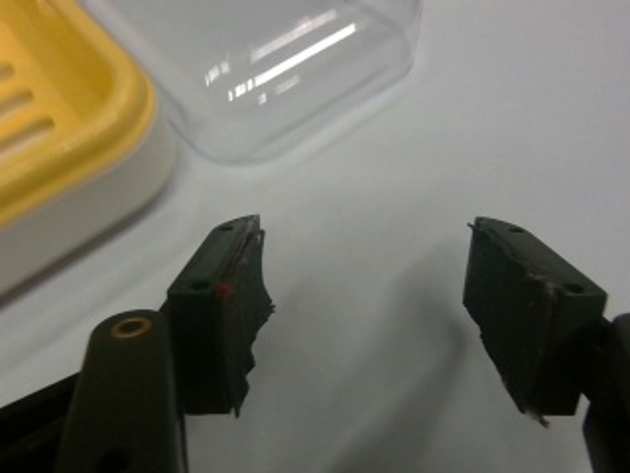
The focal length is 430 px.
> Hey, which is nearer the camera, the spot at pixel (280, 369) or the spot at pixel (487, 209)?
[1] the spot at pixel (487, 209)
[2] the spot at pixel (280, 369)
2
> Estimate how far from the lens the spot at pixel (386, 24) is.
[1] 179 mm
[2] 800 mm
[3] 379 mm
1
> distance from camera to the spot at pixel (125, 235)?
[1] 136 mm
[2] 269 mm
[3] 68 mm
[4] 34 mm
1
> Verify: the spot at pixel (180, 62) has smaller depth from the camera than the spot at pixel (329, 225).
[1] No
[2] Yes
1
